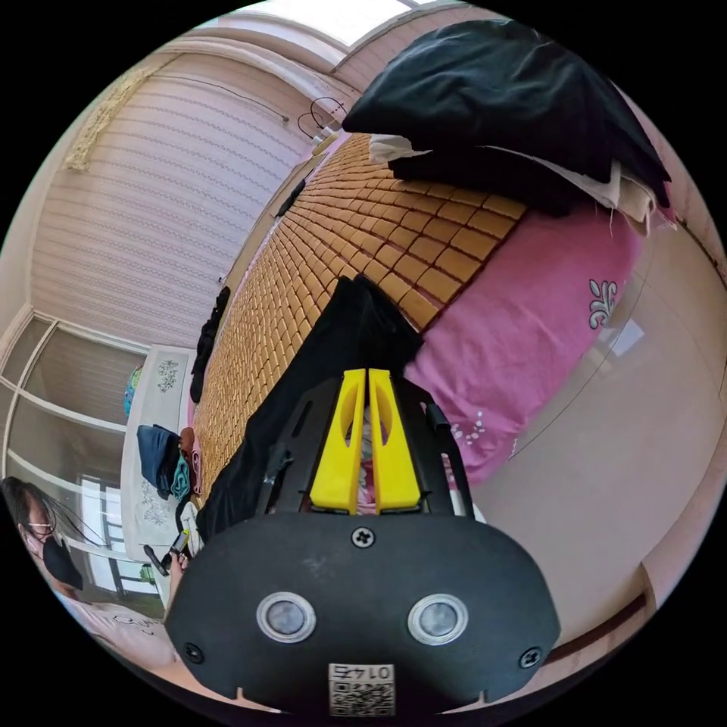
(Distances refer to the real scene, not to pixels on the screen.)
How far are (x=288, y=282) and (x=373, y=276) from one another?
0.919 feet

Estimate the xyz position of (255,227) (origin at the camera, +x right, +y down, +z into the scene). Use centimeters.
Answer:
(-82.9, -112.6, 133.1)

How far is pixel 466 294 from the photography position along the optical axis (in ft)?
0.512

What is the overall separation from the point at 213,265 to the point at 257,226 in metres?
0.656

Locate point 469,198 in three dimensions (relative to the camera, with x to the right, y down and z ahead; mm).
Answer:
(112, -176, 158)

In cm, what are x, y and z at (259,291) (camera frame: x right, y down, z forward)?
(-32.2, -25.0, 60.4)

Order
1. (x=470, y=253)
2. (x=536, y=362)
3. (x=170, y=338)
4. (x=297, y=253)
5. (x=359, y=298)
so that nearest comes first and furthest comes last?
(x=536, y=362) → (x=470, y=253) → (x=359, y=298) → (x=297, y=253) → (x=170, y=338)

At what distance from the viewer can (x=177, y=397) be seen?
4.944ft

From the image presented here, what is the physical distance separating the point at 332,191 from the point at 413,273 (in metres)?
0.430

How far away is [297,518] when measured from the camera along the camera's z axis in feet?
0.156

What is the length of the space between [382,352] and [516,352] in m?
0.113

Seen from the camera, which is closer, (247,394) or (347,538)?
(347,538)

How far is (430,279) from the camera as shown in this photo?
0.591 feet

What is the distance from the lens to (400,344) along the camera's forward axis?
0.185 metres

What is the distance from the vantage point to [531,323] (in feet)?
0.399

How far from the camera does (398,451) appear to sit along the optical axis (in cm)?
7.3

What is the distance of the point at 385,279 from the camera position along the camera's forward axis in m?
0.222

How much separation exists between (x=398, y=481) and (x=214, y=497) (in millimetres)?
678

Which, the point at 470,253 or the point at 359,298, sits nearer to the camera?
the point at 470,253

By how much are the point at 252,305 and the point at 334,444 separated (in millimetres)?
682

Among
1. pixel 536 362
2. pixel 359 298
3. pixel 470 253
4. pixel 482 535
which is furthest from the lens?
pixel 359 298

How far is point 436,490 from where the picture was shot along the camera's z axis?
0.059m

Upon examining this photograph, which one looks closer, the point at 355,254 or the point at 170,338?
the point at 355,254
